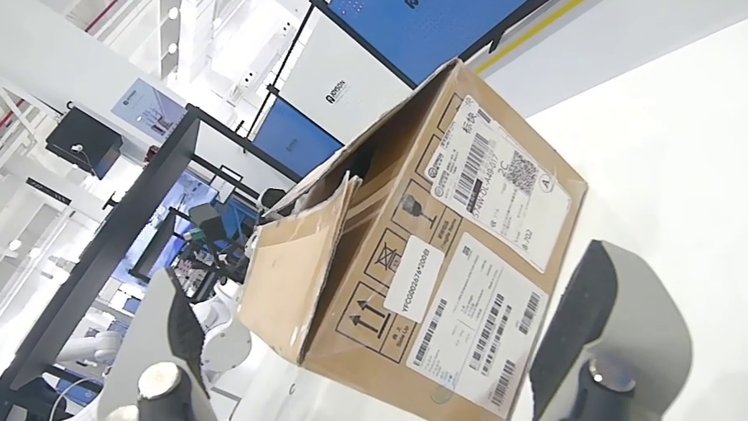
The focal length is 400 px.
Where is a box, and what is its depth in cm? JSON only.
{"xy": [438, 229], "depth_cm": 26.9}
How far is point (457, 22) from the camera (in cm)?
265.9
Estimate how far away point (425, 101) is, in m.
0.291
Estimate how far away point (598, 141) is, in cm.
36.3
